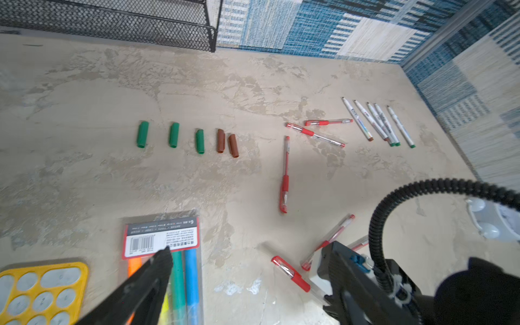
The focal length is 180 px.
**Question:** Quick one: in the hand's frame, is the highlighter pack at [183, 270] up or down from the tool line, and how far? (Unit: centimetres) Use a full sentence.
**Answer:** The up/down move of the end effector in its own frame that lines it up with the highlighter pack at [183, 270] is 14.3 centimetres down.

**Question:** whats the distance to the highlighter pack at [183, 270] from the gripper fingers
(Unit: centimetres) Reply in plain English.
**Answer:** Distance from the fingertips to the highlighter pack at [183, 270]: 19.0 centimetres.

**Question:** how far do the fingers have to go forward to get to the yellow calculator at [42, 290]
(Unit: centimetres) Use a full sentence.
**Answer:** The approach depth from the fingertips to the yellow calculator at [42, 290] is about 5.2 centimetres.

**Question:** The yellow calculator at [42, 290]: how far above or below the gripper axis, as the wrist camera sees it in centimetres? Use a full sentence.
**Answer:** Seen from the wrist camera, the yellow calculator at [42, 290] sits off the gripper axis vertically, at 11.9 centimetres down.

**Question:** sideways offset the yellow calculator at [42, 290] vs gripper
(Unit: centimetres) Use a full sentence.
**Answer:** To be in line with the yellow calculator at [42, 290], the fingertips should slide 22.4 centimetres to the left.

